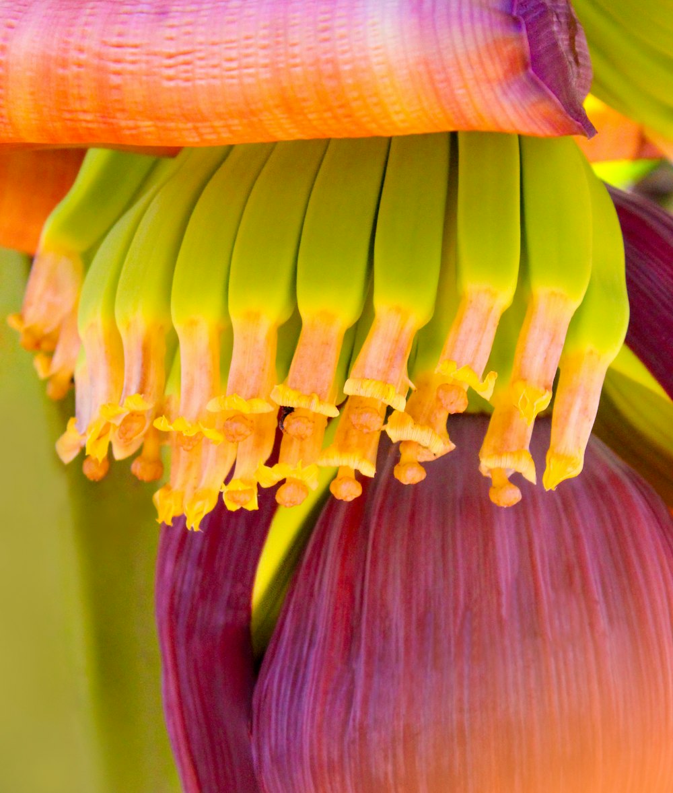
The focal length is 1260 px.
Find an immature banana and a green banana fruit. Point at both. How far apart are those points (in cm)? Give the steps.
Immature banana: pixel (208, 321), depth: about 31.2 cm
Green banana fruit: pixel (264, 302), depth: about 30.6 cm
Difference across the image: about 1.5 cm
Depth difference = 31.2 - 30.6 = 0.6 cm
Straight-line distance = sqrt(difference across the image^2 + depth difference^2) = sqrt(1.5^2 + 0.6^2) = 1.6 cm
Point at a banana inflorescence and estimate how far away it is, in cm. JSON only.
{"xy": [332, 313], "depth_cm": 30.2}
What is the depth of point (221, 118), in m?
0.254
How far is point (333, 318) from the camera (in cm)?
30.2
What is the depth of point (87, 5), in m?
0.256
